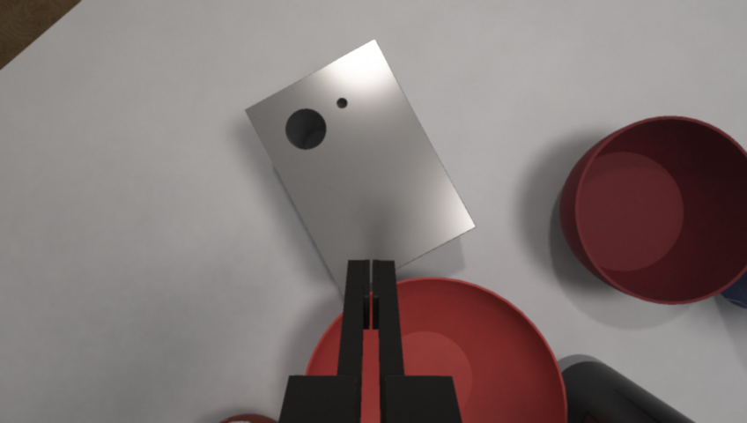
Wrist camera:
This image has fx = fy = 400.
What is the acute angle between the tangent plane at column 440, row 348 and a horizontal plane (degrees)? 0
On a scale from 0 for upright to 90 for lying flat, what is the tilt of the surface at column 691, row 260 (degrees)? 19
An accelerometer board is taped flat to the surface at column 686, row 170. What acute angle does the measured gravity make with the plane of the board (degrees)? 23
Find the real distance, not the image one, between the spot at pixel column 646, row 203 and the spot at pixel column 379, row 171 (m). 0.21
